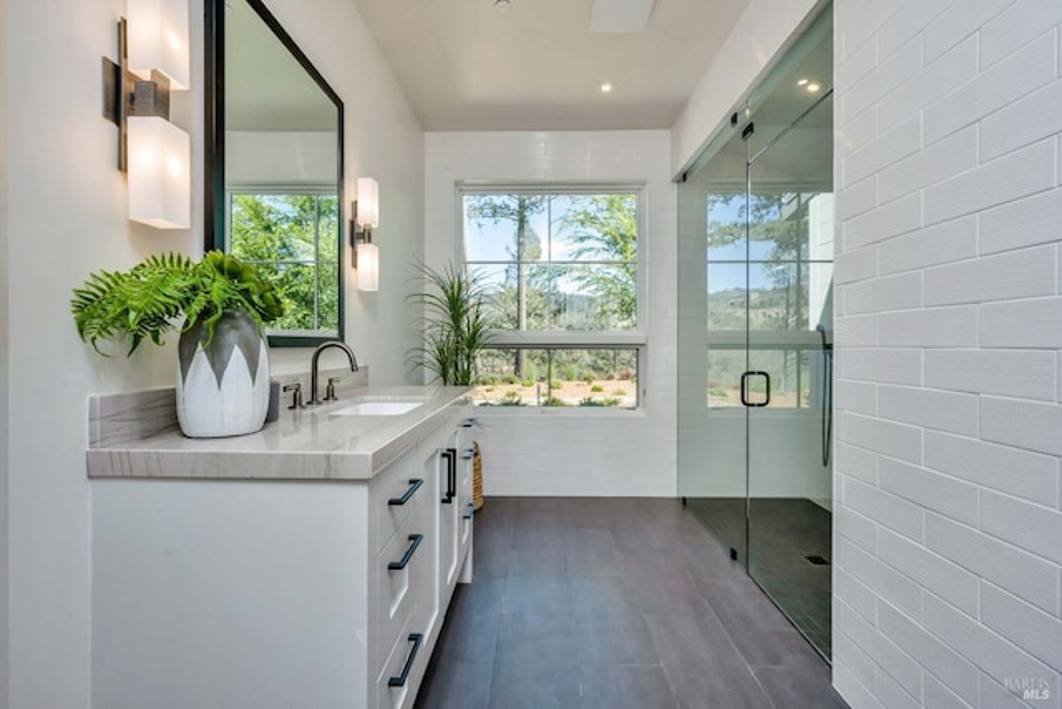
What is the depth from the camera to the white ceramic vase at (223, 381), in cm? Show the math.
Opposite edges: (229, 310), (229, 437)
Physical span parallel to the image plane ≈ 29.9 cm
Span in pixels = 437 - 310 = 127 px
Focal length ≈ 520 px
Distance from the camera = focal length · physical span / span in pixels = 520 · 29.9 / 127 = 122.4 cm
